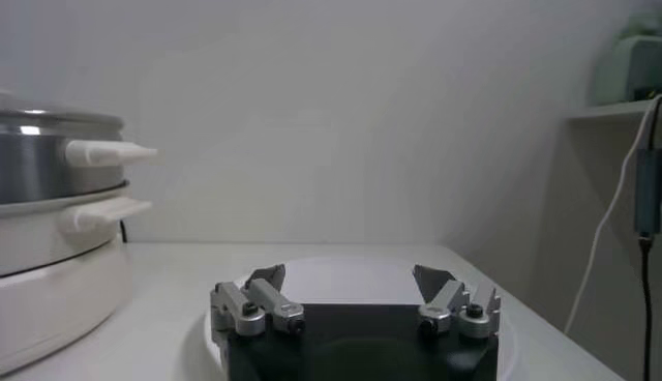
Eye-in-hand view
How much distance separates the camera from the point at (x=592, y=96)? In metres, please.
0.693 m.
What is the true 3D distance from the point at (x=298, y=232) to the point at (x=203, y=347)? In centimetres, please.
36.2 cm.
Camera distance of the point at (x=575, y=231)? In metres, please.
0.747 m.
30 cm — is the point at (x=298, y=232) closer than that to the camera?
No.
